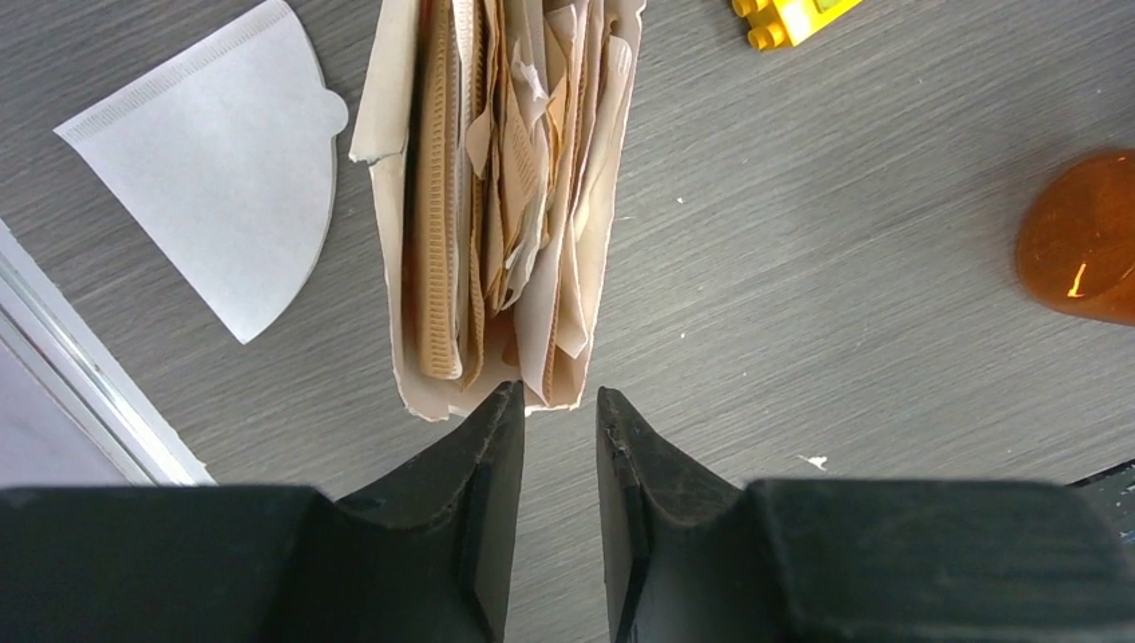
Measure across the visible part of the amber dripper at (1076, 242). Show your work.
Actual span ≈ 7.9 cm
Endpoints: (1076, 164), (1076, 315)
Span in the image = 315 - 164 = 151 px
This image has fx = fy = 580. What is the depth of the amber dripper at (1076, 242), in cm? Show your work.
Distance from the camera = focal length * actual span / span in the image = 580 * 7.9 / 151 = 30.3 cm
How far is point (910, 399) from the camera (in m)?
0.347
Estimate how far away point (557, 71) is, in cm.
14.3
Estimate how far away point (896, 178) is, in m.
0.296
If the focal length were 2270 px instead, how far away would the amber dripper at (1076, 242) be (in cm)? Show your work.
Distance from the camera = focal length * actual span / span in the image = 2270 * 7.9 / 151 = 118.8 cm
